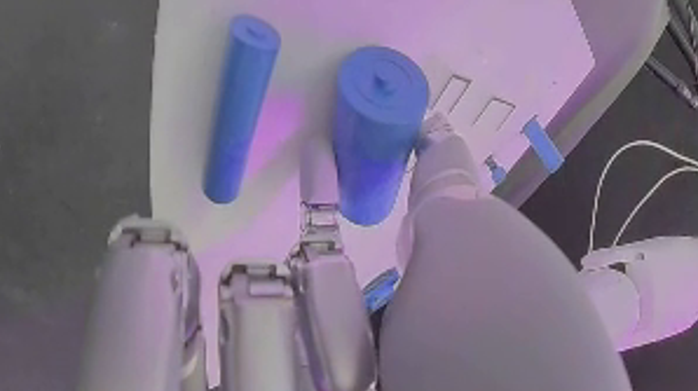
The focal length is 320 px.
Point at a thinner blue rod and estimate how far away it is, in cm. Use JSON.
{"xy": [242, 111], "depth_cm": 7.8}
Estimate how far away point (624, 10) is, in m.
0.236
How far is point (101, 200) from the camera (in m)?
0.084
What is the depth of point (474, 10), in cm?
12.5
